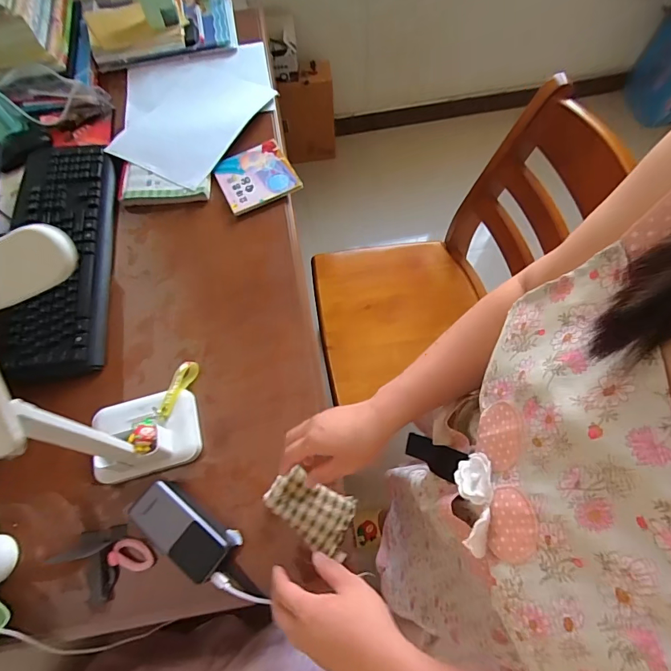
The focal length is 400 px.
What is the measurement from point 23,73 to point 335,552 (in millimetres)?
1085

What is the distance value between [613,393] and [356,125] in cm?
187.7

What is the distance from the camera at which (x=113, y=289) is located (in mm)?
677

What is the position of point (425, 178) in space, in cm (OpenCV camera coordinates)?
(46.7, -81.5, 208.2)

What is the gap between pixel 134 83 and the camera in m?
0.902

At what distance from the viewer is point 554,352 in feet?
0.836

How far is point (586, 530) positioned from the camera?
20.8 cm

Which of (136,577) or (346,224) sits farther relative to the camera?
(346,224)

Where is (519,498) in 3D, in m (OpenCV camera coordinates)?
(0.116, 0.102, 0.253)

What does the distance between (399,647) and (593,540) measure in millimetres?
209

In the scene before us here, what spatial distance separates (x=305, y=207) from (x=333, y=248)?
1.084ft

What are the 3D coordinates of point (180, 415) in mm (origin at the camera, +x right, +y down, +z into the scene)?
(-219, 113, 568)

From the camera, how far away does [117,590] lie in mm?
517

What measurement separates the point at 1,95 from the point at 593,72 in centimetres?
196.9

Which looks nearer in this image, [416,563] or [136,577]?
[136,577]

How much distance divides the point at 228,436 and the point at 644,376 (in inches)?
19.76

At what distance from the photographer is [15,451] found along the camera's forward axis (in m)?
0.319

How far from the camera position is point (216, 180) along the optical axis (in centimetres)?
76.8

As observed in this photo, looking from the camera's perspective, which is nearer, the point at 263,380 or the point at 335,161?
the point at 263,380

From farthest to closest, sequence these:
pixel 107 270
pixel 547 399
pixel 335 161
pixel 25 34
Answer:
pixel 335 161, pixel 25 34, pixel 107 270, pixel 547 399

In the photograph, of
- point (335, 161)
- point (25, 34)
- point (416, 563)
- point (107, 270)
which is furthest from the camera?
point (335, 161)

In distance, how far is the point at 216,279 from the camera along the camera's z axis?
692 millimetres

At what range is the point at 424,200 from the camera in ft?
7.227
